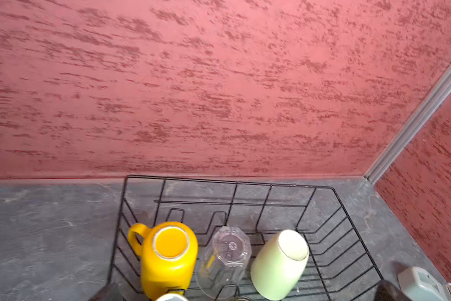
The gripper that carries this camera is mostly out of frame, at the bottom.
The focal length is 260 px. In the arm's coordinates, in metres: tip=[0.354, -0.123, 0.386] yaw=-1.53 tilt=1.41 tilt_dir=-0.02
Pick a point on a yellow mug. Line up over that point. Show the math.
Yellow mug: pixel (167, 252)
Where the gripper would land: below the picture
Gap right in the picture ~ -0.036 m
Gap up in the picture ~ 0.161 m
Picture right, in the arm's axes = (cos(yaw), sin(yaw)) = (cos(-1.53), sin(-1.53)) = (0.041, -0.999)
Picture up, in the arm's axes = (-sin(yaw), cos(yaw)) = (0.999, 0.041)
Move = gap right * picture right + gap up * picture up = -0.036 * (0.041, -0.999) + 0.161 * (0.999, 0.041) = (0.159, 0.043) m
New position = tip + move = (0.354, -0.123) + (0.159, 0.043) = (0.513, -0.080) m
Length of the move = sqrt(0.159**2 + 0.043**2) = 0.165 m
Lined up to begin with (within 0.02 m)? 0.165 >= 0.02, so no
